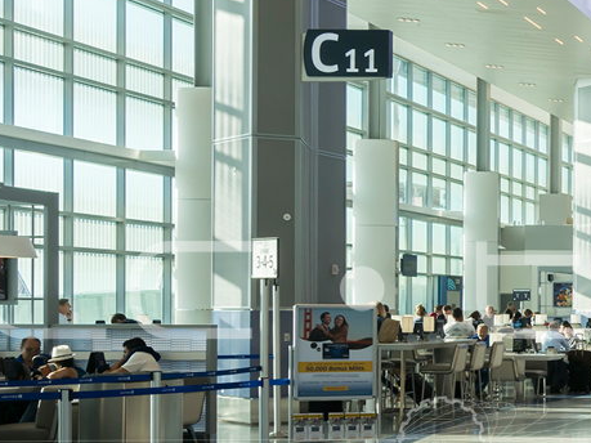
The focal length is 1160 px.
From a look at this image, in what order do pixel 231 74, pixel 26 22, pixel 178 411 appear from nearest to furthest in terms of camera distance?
pixel 178 411 → pixel 231 74 → pixel 26 22

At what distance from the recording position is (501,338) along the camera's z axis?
16.8 m

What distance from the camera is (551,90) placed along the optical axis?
2743 centimetres

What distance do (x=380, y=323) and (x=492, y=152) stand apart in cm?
2183

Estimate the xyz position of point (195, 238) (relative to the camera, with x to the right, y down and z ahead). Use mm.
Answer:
(-1786, 320, 21355)

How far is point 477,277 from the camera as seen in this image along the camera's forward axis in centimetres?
3253

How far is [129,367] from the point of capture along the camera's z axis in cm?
951

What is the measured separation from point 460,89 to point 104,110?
14646mm

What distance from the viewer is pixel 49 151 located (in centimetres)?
2089

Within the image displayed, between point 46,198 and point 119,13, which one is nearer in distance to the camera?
point 46,198

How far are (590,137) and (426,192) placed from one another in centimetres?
753

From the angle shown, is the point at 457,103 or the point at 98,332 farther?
the point at 457,103

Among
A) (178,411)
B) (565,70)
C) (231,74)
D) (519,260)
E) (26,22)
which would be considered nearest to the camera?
(178,411)

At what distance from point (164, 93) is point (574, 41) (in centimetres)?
814

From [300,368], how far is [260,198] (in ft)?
15.2

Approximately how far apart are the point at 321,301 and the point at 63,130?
30.0 ft

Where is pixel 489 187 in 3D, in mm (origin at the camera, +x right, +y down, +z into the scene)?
(5536, -979, 32812)

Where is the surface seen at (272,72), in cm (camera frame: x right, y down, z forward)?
(-23, -159, 1260)

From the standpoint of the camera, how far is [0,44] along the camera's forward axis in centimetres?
1995

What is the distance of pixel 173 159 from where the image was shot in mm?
23408

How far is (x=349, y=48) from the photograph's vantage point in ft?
38.1

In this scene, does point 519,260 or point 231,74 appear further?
point 519,260

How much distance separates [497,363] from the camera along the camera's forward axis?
16.2m
